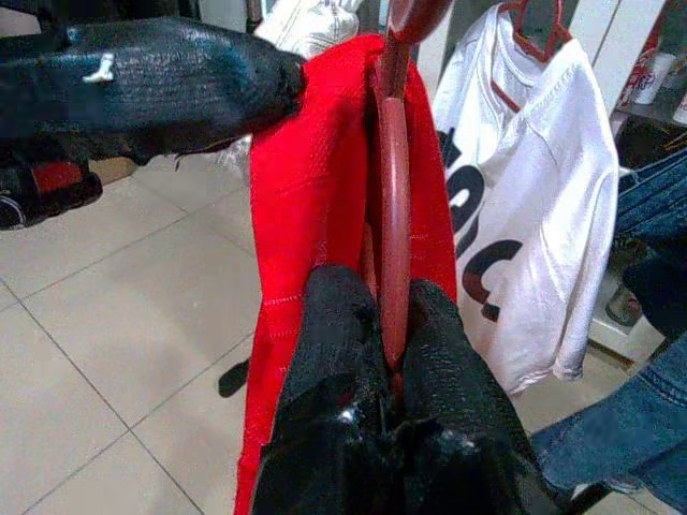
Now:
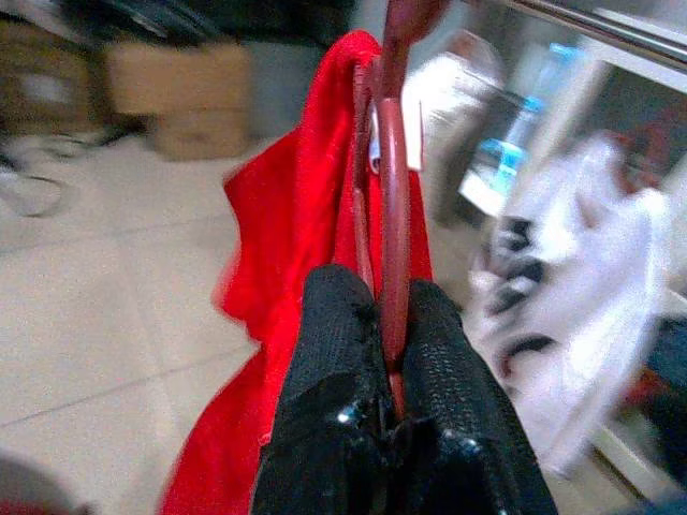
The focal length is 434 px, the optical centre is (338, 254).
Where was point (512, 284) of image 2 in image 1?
[458, 201]
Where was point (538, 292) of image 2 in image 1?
[486, 199]
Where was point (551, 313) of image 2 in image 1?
[507, 215]
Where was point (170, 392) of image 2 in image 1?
[143, 447]
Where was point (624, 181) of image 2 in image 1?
[534, 51]
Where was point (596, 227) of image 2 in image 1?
[523, 107]
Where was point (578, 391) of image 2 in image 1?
[564, 284]
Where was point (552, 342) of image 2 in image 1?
[519, 247]
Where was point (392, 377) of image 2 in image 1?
on the gripper
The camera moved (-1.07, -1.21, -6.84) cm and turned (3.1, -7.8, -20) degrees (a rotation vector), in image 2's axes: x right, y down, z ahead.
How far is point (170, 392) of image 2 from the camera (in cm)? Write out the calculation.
In image 1: (143, 447)
Lens distortion: small
With the camera's turn undone = (143, 447) rotated by (-3.1, 7.8, 20) degrees = (151, 397)
Disparity in x = 151 - 170 = -19 px
Pixels from centre = 151 - 338 = -187 px
Depth = (focal length · move right - pixels from centre · move ahead) / disparity = (434 · (-1.07) - (-187) · (-6.84)) / (-19) = (-464.38 - 1279.08) / (-19) = -1743.46 / (-19) = 91.8 cm
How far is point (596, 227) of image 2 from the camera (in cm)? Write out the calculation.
In image 1: (523, 107)
Lens distortion: small
With the camera's turn undone = (523, 107) rotated by (-3.1, 7.8, 20) degrees = (632, 209)
Disparity in x = 632 - 596 = 36 px
Pixels from centre = 632 - 338 = 294 px
Depth = (focal length · move right - pixels from centre · move ahead) / disparity = (434 · (-1.07) - 294 · (-6.84)) / 36 = (-464.38 - (-2010.96)) / 36 = 1546.58 / 36 = 43.0 cm
